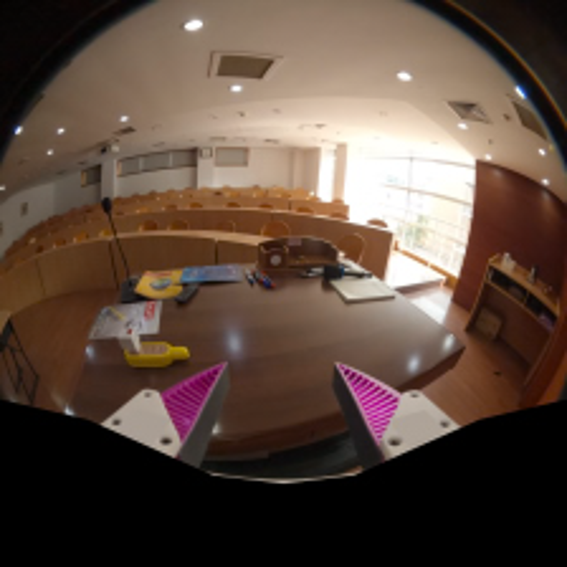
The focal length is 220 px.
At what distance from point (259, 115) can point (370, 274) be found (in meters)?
3.181

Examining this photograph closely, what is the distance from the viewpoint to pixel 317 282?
3.243 ft

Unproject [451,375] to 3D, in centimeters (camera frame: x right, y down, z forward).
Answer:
(166.3, 92.4, 154.8)

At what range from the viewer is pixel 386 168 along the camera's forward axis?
4.731 meters

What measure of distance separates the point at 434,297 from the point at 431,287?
46.7cm

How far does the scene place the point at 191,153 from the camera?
18.777 ft

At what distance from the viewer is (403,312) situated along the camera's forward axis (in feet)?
2.553

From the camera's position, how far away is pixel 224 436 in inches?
13.04

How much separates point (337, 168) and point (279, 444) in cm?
658.0

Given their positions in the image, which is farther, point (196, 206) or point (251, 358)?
point (196, 206)

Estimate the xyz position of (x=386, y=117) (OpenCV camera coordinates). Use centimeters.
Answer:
(139.7, -225.6, 212.3)

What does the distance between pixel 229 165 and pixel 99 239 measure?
5195 millimetres

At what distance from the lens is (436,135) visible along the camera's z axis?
2.062m

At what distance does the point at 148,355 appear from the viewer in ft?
1.463

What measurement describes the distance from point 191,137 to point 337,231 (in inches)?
158.81

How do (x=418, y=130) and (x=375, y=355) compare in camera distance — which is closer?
(x=375, y=355)

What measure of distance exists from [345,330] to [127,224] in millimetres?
4288

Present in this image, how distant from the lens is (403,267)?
3.911 meters

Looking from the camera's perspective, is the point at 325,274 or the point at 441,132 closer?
the point at 325,274

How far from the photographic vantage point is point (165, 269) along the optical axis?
2460mm

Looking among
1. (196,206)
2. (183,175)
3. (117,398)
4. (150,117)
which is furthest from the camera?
(183,175)

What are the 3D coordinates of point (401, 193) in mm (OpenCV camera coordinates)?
(2870, -2176, 4553)

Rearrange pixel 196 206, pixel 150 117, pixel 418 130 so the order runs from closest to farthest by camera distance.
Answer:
1. pixel 150 117
2. pixel 418 130
3. pixel 196 206
